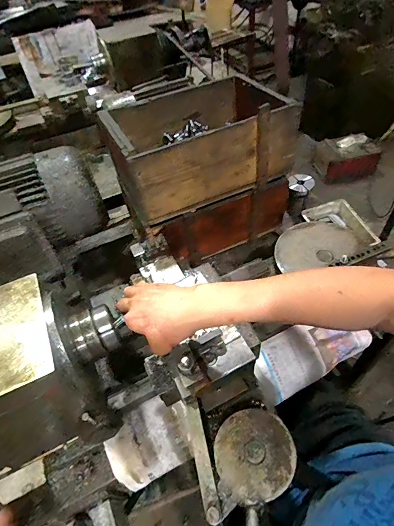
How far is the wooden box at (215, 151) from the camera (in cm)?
69.2
